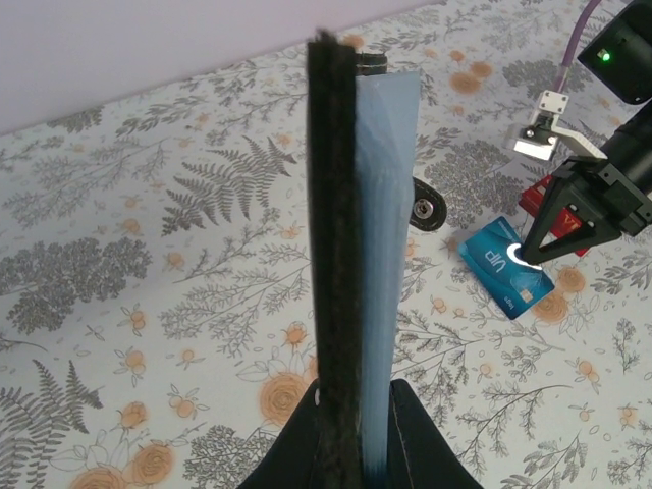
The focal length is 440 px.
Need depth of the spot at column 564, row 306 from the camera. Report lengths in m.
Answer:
about 0.407 m
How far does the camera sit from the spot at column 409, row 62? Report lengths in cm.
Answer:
about 57.2 cm
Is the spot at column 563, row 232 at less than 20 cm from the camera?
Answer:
no
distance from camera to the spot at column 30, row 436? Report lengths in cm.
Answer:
about 33.8 cm
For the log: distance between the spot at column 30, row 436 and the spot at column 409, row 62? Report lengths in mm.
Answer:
about 555 mm
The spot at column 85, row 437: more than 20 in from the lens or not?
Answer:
no
